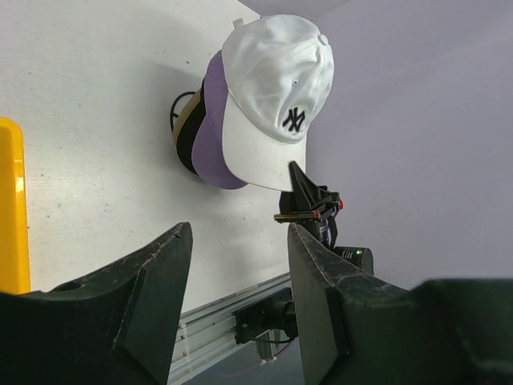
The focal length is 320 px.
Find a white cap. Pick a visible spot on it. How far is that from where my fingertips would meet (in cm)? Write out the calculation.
Where the fingertips would meet: pixel (239, 231), depth: about 14.9 cm
White cap: pixel (276, 56), depth: about 42.5 cm
Forward = object depth - fingertip depth = 42.5 - 14.9 = 27.6 cm
Right of the fingertips: about 4.1 cm
Down from the fingertips: about -20.5 cm
Total distance = sqrt(forward^2 + right^2 + down^2) = sqrt(27.6^2 + 4.1^2 + (-20.5)^2) = 34.6 cm
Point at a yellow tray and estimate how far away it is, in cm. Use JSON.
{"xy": [14, 277], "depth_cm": 33.6}
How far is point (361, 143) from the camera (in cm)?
86.1
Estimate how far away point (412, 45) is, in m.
0.774
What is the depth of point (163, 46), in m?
0.597
